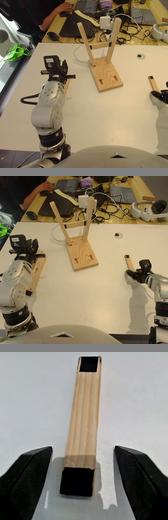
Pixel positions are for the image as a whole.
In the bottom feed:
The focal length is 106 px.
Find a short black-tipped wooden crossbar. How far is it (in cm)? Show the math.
Location: (83, 411)
Edges: (69, 424), (97, 427)
Apparent span = √((97 − 69)² + (427 − 424)²) = 28 px
Actual span ≈ 2.5 cm
Depth = focal length × actual span / apparent span = 106 × 2.5 / 28 = 9.5 cm
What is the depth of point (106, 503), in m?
0.089
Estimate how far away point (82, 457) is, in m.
0.087
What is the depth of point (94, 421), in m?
0.097
